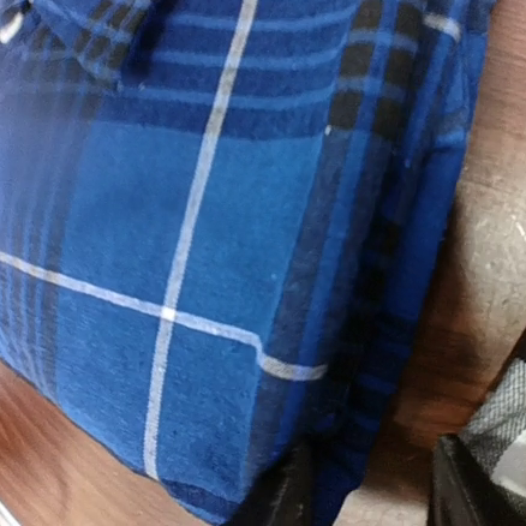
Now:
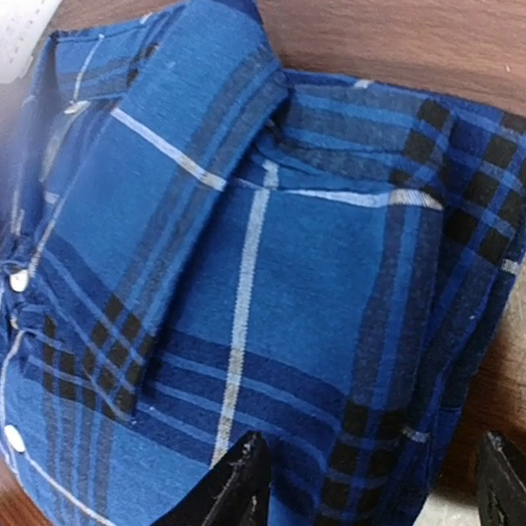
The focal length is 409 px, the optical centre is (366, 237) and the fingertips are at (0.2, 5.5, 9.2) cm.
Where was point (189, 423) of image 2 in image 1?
[185, 89]
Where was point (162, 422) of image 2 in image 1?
[152, 99]
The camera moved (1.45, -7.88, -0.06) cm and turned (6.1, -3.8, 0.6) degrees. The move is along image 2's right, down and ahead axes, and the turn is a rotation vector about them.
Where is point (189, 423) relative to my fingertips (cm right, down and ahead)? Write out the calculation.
Same point in image 1: (185, 89)
Lens distortion: too large to triangulate
Depth by eye ≈ 9.3 cm
Right of the camera ≈ -4.7 cm
Down from the camera ≈ 4.9 cm
From the fingertips = (right, down, depth) − fingertips = (-4.7, 4.9, 9.3) − (0.2, 5.5, 9.2) = (-4.9, -0.6, 0.1) cm
Would the fingertips close on that exact spot? maybe
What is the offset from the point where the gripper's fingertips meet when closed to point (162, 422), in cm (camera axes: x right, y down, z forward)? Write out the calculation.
Same point in image 1: (152, 99)
Lens distortion: too large to triangulate
Depth by eye ≈ 9.4 cm
Right of the camera ≈ -5.6 cm
Down from the camera ≈ 5.0 cm
From the fingertips = (right, down, depth) − fingertips = (-5.6, 5.0, 9.4) − (0.2, 5.5, 9.2) = (-5.8, -0.5, 0.2) cm
Would the fingertips close on that exact spot? no
